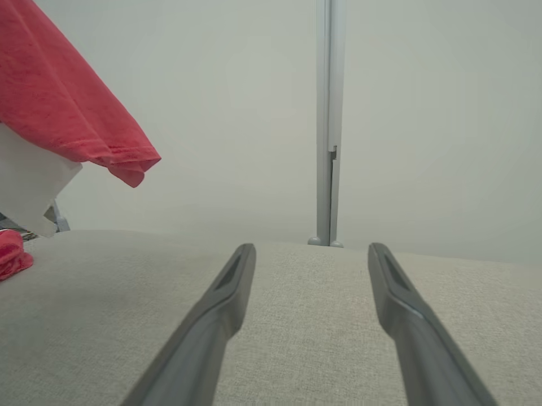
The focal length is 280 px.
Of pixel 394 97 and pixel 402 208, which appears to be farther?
pixel 402 208

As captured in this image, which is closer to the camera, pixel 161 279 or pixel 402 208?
pixel 161 279

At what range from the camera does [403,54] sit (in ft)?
1.888

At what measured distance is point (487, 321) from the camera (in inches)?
10.08

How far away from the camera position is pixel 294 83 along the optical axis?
686mm

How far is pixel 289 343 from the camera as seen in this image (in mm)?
249

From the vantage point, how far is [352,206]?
2.337ft

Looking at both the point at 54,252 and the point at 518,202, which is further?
the point at 518,202

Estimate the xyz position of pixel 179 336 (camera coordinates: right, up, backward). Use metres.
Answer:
(-0.022, -0.032, -0.066)

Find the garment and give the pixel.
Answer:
(42,96)

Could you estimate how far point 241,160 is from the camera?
2.611 ft

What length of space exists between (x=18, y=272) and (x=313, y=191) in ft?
1.944

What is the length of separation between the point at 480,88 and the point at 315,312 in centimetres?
57.9

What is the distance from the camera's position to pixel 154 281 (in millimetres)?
377

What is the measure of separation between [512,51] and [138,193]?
103.3 centimetres

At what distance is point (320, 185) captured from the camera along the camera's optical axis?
2.428 ft

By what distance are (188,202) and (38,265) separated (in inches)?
18.42

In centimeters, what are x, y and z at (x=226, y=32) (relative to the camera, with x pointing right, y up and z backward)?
(-10.3, 40.4, -70.7)
